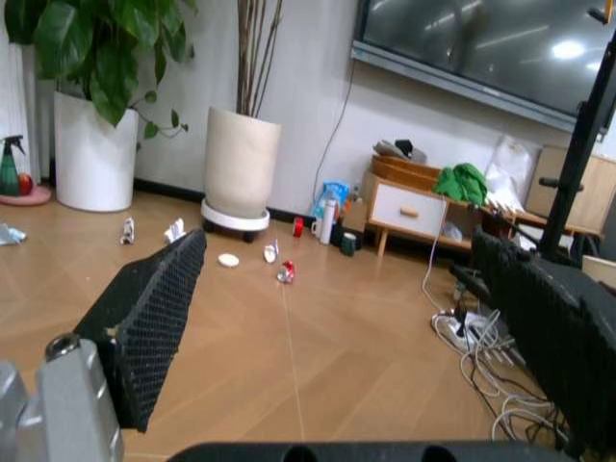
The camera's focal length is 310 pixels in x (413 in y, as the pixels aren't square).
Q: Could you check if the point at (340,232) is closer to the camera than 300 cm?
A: Yes.
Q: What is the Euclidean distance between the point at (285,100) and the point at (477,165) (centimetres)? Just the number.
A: 142
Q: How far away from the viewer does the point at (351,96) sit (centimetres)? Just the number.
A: 205
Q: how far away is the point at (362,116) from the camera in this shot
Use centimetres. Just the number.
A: 209
